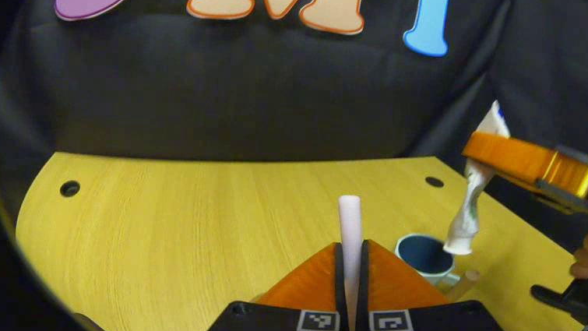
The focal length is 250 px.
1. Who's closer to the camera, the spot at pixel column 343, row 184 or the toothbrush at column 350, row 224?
toothbrush at column 350, row 224
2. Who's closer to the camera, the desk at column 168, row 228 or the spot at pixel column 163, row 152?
desk at column 168, row 228
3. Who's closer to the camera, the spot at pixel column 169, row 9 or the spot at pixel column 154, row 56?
spot at pixel column 169, row 9
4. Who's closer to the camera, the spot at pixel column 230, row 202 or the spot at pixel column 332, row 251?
spot at pixel column 332, row 251
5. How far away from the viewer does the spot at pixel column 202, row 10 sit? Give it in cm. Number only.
35.7
